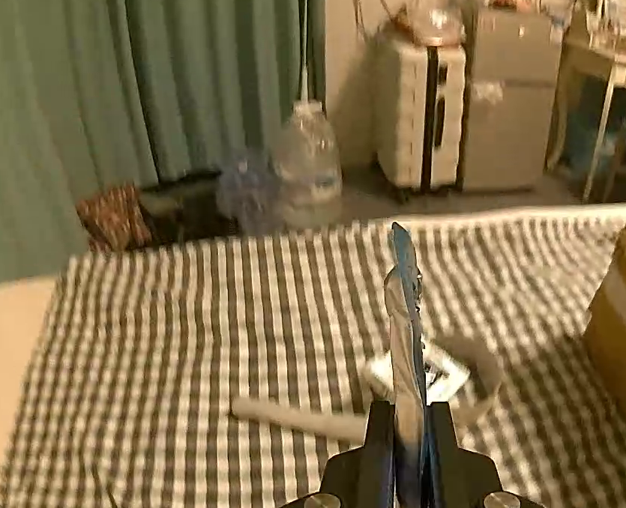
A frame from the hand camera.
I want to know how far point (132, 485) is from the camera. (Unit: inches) 13.0
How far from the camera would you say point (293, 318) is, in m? 0.462
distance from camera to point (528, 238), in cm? 52.7
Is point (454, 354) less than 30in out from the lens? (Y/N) Y
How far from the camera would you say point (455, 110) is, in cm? 165.8
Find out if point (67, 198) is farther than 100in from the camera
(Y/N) N
